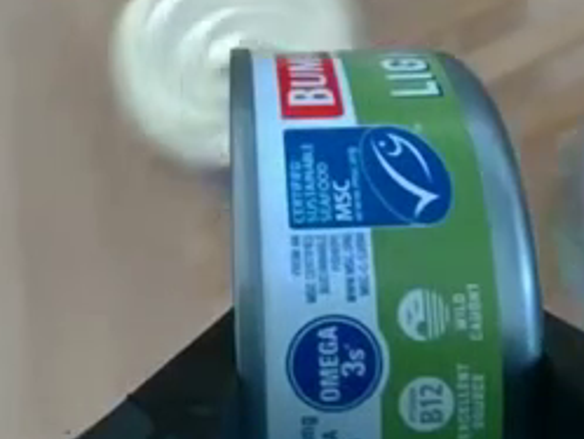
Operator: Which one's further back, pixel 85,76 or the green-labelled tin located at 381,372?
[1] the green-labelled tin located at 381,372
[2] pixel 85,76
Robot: [2]
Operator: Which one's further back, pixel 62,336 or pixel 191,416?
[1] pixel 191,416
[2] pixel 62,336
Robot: [2]
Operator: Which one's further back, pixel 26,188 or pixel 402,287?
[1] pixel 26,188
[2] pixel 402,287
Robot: [1]
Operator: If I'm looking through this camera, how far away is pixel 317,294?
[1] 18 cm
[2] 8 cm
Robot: [2]
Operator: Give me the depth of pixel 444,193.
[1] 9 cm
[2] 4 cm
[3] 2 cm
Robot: [1]
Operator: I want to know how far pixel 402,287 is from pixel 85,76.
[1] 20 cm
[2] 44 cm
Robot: [2]
